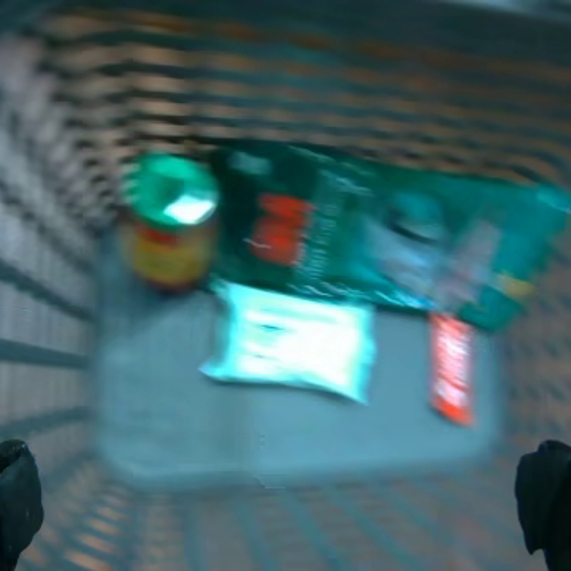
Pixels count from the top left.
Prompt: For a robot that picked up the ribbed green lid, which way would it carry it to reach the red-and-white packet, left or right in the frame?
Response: right

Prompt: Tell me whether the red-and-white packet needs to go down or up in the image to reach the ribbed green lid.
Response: up

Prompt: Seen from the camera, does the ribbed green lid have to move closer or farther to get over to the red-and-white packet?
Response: farther

